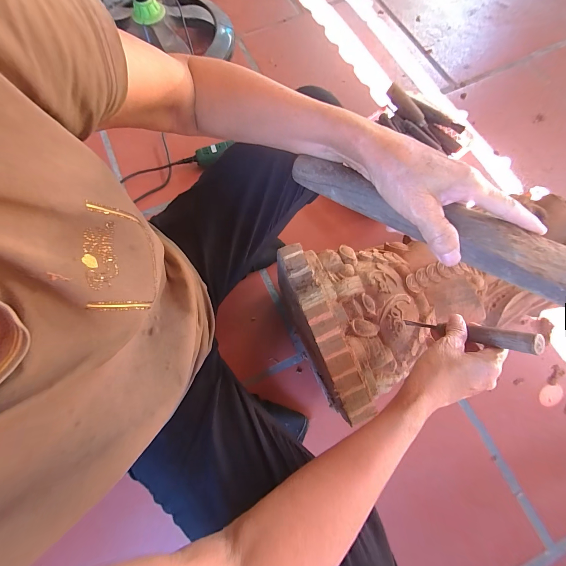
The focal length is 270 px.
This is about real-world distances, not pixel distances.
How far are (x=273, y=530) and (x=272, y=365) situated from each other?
0.408 metres

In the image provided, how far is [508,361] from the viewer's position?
23.17 inches

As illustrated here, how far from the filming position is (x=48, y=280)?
0.163 meters

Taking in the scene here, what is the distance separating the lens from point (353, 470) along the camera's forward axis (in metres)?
0.235

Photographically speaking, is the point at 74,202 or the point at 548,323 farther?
the point at 548,323

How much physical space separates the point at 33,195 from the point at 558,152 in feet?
3.743

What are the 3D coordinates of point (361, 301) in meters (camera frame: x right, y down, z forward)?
(0.129, 0.030, 0.447)

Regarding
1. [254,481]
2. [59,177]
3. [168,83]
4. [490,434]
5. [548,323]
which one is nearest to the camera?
[59,177]

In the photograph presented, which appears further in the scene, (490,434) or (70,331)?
(490,434)

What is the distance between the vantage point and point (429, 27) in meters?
0.904

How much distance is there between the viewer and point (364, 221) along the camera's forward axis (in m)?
0.681

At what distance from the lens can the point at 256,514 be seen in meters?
0.222

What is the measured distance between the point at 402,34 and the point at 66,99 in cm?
114.3

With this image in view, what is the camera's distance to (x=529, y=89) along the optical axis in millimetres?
813

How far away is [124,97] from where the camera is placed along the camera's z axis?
21.9cm

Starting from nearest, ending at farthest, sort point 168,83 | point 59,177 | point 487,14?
point 59,177 < point 168,83 < point 487,14

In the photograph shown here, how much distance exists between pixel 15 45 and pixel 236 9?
1.277 m

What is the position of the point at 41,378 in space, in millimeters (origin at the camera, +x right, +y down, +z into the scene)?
(-149, 59, 168)

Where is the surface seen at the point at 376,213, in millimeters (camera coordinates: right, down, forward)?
(91, -67, 263)

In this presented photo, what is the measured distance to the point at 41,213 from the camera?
0.534 ft

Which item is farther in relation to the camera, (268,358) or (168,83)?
(268,358)

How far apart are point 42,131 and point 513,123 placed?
1103mm

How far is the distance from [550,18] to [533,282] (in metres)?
1.274
